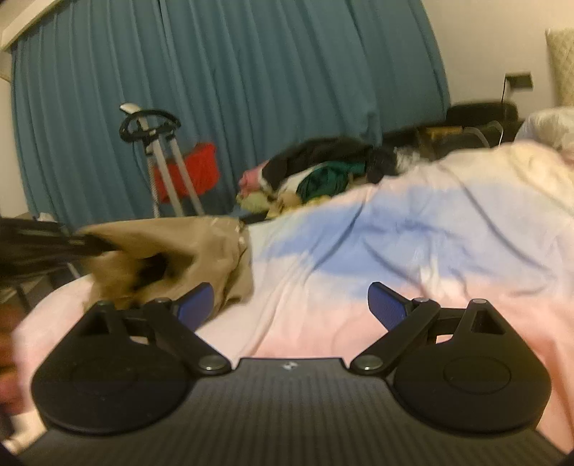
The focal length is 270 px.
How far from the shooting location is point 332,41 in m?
1.207

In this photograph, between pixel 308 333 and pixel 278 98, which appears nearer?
pixel 308 333

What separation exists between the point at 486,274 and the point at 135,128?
3.645 ft

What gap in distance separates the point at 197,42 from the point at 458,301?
160.0 centimetres

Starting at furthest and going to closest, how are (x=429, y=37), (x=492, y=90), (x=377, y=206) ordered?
(x=429, y=37) > (x=492, y=90) > (x=377, y=206)

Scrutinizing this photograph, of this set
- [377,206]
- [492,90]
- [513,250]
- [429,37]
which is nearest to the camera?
[513,250]

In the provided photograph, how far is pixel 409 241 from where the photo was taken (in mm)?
286

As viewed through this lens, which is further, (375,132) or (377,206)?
(375,132)

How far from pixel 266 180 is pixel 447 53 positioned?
146.6 centimetres

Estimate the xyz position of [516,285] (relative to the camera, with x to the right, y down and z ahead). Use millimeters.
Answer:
(193, 52, 165)

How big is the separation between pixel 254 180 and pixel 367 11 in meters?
1.275

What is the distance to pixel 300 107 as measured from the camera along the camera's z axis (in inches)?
52.75

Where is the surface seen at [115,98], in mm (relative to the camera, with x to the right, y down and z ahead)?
(-1055, -758, 1202)

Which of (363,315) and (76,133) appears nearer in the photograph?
(363,315)

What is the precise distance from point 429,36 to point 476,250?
1806mm

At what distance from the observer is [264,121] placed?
4.458ft

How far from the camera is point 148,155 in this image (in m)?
0.926

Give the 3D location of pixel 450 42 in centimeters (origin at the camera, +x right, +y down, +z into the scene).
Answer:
(100.2, -115.9, 117.6)

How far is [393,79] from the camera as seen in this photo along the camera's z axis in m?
1.362

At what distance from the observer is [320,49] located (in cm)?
122.3

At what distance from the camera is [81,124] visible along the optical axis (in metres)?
1.212

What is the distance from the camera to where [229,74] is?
1.257 metres

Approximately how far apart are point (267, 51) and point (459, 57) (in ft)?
3.881
